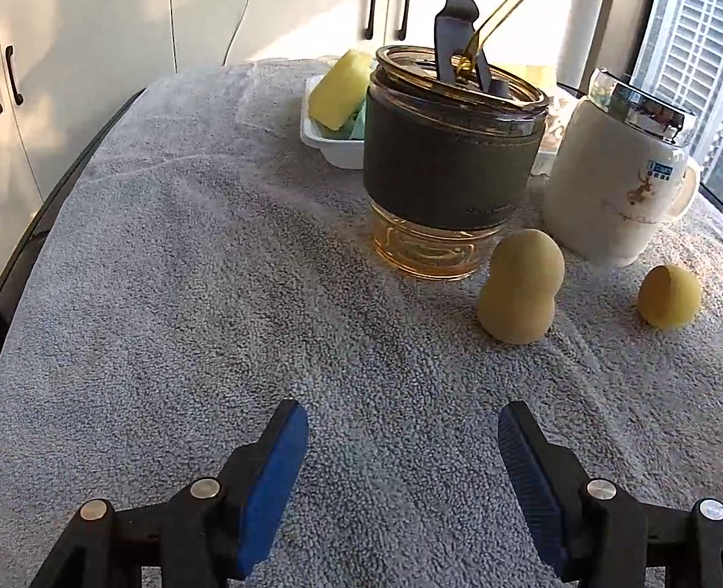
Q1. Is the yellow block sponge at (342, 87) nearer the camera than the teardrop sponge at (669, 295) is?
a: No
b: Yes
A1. a: No

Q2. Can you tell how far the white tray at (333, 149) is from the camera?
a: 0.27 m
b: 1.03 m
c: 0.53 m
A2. a: 0.27 m

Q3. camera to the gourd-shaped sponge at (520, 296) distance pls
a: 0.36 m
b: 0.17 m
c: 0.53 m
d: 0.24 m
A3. b: 0.17 m

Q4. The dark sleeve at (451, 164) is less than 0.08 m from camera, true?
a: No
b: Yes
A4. a: No

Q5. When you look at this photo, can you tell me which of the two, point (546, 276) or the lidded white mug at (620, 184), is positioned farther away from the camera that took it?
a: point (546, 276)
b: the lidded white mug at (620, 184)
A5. b: the lidded white mug at (620, 184)

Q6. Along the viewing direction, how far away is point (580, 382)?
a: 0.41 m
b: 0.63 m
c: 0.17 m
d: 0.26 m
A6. c: 0.17 m

